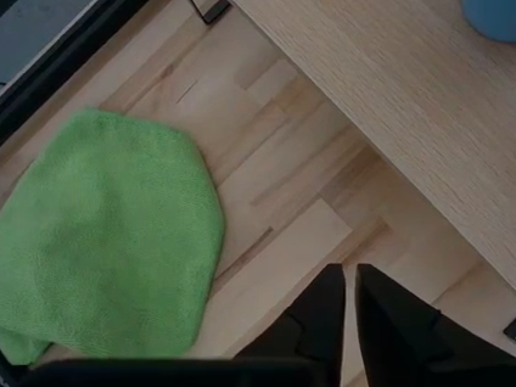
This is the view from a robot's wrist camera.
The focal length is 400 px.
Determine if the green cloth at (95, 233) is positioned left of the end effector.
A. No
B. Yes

B.

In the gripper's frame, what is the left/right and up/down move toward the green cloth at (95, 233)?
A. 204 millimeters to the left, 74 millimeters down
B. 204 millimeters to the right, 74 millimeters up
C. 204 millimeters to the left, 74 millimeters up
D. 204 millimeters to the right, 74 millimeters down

A.

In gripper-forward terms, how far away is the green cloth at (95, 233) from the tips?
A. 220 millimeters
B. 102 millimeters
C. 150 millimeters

A.

